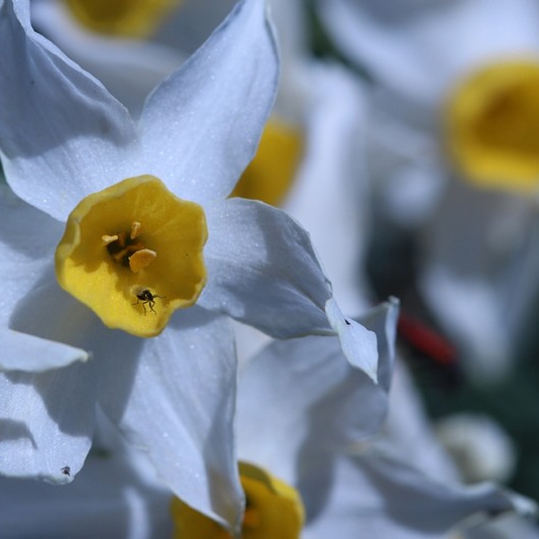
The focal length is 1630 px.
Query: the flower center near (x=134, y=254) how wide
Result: 0.4 inches
